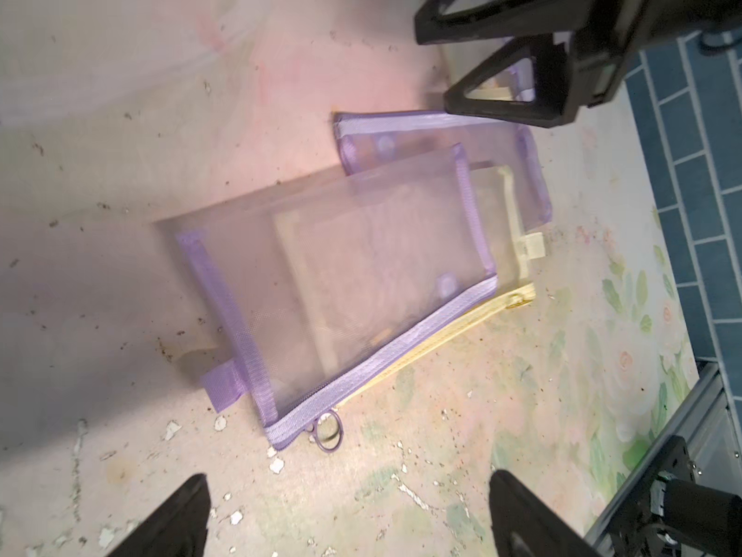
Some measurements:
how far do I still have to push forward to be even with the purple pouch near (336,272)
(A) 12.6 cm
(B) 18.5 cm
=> (A) 12.6 cm
